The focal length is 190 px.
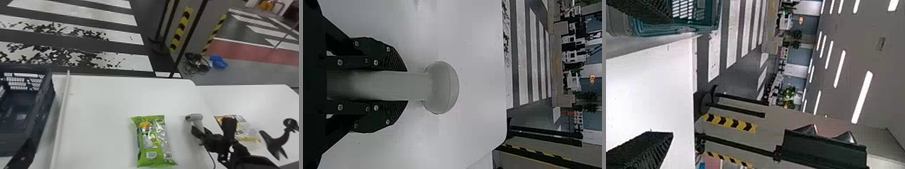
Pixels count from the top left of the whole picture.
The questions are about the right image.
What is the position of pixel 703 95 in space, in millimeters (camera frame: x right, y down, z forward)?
(-744, 162, 2675)

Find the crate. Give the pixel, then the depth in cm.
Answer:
(708,4), 48.5 cm

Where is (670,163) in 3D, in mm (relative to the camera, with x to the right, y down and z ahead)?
(-317, 296, 692)

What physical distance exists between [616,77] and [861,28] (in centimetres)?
561.1

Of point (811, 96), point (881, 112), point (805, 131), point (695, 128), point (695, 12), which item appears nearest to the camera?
point (695, 12)

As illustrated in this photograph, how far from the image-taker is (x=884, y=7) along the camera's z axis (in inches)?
149.54

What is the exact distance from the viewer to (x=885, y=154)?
95.20 inches

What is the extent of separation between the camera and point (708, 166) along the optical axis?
3.13m

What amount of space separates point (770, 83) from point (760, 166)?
28.633ft

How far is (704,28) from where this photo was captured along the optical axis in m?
0.44

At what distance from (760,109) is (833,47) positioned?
5911 mm

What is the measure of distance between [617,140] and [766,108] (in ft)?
9.42

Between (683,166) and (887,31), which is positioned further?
(887,31)

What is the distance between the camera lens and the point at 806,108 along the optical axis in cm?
1204.7

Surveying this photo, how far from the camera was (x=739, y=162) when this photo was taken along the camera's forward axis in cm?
286.1

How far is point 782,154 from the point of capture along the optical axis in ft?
5.80

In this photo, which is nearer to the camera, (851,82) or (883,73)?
(883,73)

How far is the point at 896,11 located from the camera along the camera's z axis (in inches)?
130.58
